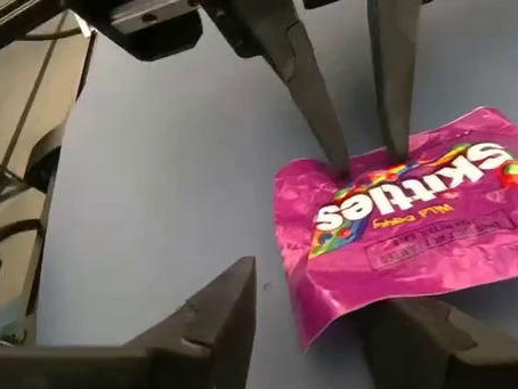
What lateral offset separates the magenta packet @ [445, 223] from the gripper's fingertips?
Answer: 3.0 cm to the right.
